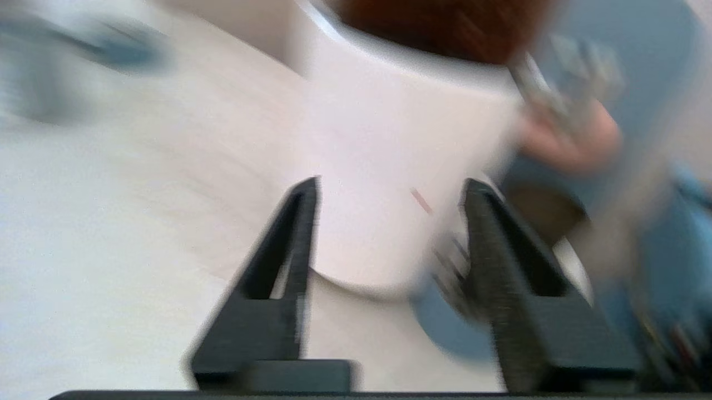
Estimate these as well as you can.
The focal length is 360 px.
1. How big is the depth gap between the point at (x=95, y=24) and the point at (x=211, y=129)?
108 millimetres.
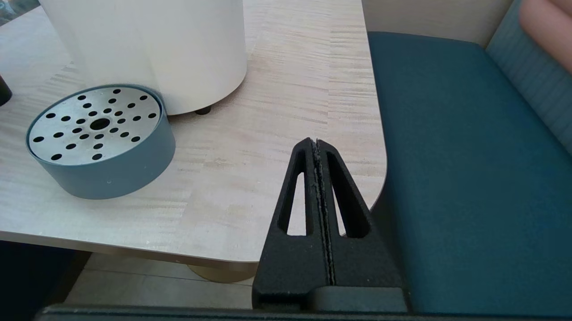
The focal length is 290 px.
2. How big is the depth gap between the point at (x=465, y=122) and the point at (x=478, y=279)?
260 millimetres.
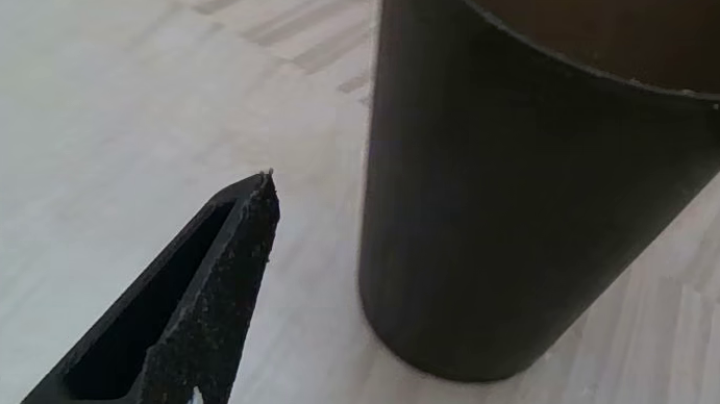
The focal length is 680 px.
3. How big is the depth gap between the point at (x=346, y=240) and the point at (x=513, y=236)?
82 millimetres.
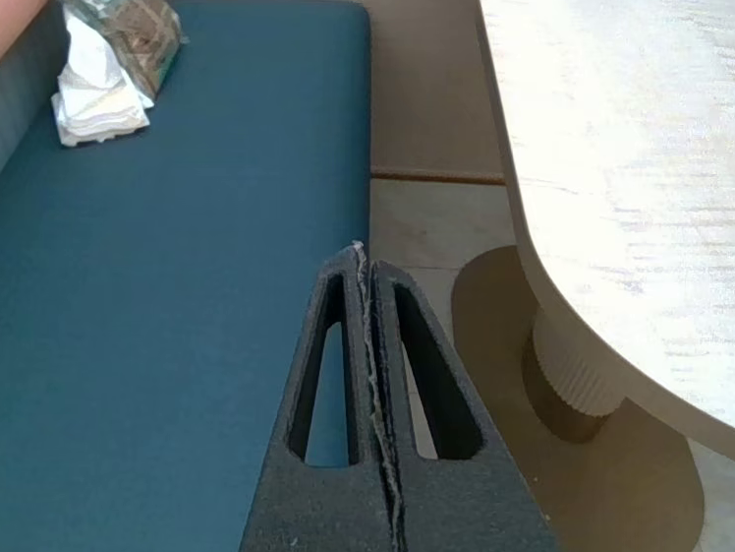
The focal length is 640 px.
4. How big is the depth gap between the point at (x=708, y=491) and the point at (x=599, y=304)?
819 millimetres.
